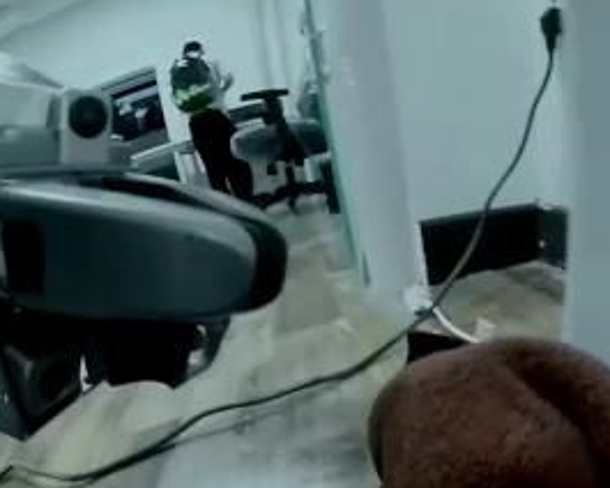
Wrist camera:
**What's the z-distance of the cloth at column 535, row 447 from the camera?
A) 5.5 centimeters
B) 3.0 centimeters**
A) 5.5 centimeters

**What's the z-distance of point column 166, row 479 from the camera?
A) 7.4 centimeters
B) 27.0 centimeters
C) 17.5 centimeters
D) 11.4 centimeters**
B) 27.0 centimeters

**What's the z-distance of point column 353, row 245 from the camera?
A) 6.5 centimeters
B) 58.7 centimeters
C) 28.2 centimeters
D) 13.5 centimeters**
B) 58.7 centimeters

**What's the z-distance of point column 210, row 374 from the camera?
A) 62.9 centimeters
B) 43.6 centimeters
C) 90.9 centimeters
D) 131.4 centimeters**
B) 43.6 centimeters

**What's the z-distance of point column 337, row 254 from the camera?
A) 8.7 centimeters
B) 18.8 centimeters
C) 87.2 centimeters
D) 40.5 centimeters**
C) 87.2 centimeters

**What's the z-distance of point column 544, row 148 from the camera?
A) 169.8 centimeters
B) 89.6 centimeters
C) 47.3 centimeters**
C) 47.3 centimeters

